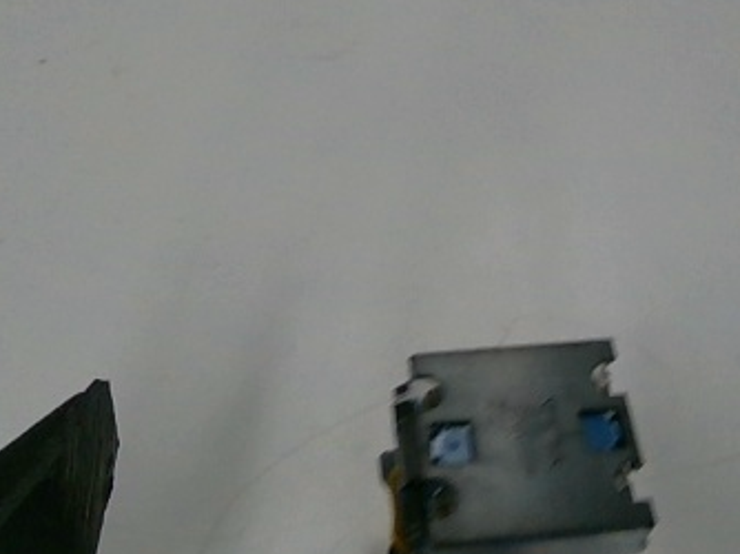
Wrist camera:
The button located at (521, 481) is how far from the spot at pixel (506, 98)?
18.2 cm
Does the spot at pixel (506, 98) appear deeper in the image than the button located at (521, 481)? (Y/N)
Y
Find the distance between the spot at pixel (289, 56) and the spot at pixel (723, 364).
16.1 cm
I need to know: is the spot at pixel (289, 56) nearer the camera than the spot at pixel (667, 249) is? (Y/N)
N
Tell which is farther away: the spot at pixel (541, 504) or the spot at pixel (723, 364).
the spot at pixel (723, 364)
